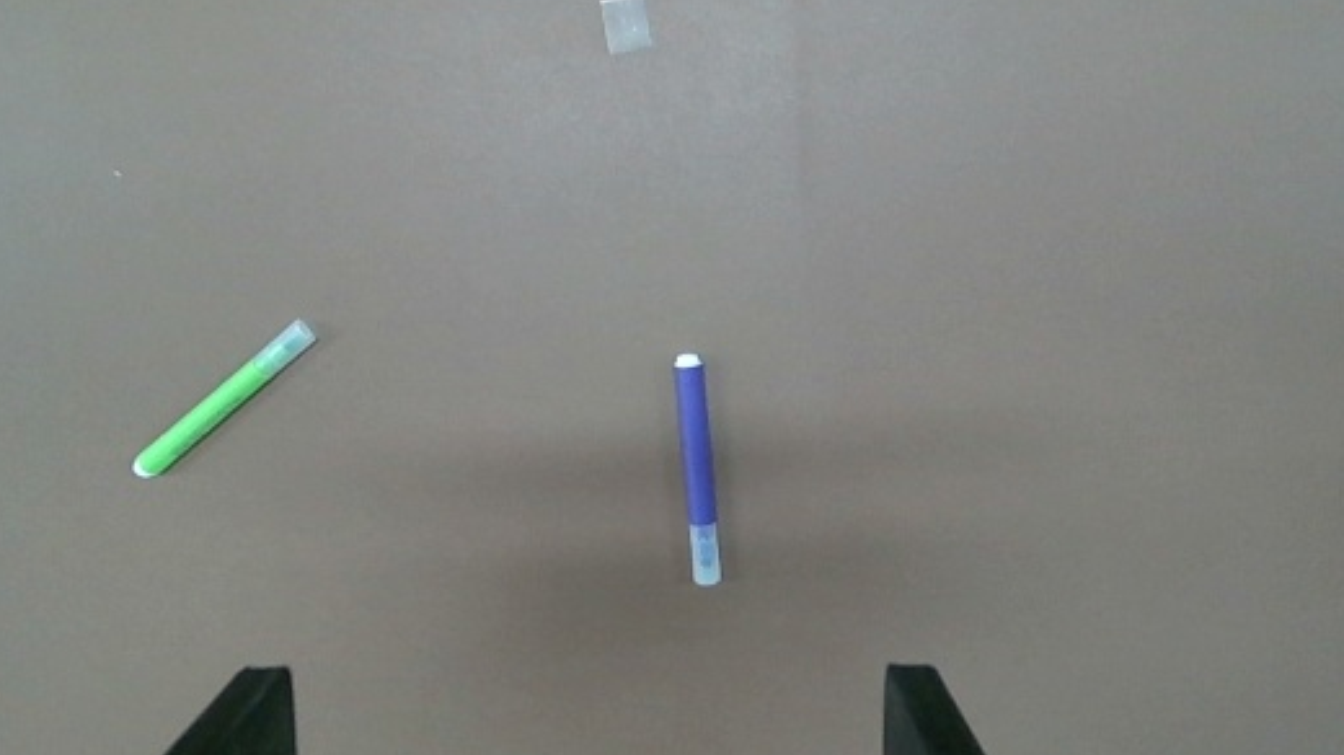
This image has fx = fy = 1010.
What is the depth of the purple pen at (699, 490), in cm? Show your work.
True size: about 13.6 cm
Edges: (689, 352), (706, 584)
Size in pixels = sqrt((706 - 689)^2 + (584 - 352)^2) = 233 px
Depth = focal length * true size / size in pixels = 1010 * 13.6 / 233 = 59.0 cm
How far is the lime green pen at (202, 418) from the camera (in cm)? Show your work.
True size: about 13.5 cm
Edges: (138, 474), (309, 327)
Size in pixels = sqrt((309 - 138)^2 + (474 - 327)^2) = 225 px
Depth = focal length * true size / size in pixels = 1010 * 13.5 / 225 = 60.6 cm
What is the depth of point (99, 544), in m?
0.59
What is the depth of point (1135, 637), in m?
0.57
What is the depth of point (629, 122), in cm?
55.5
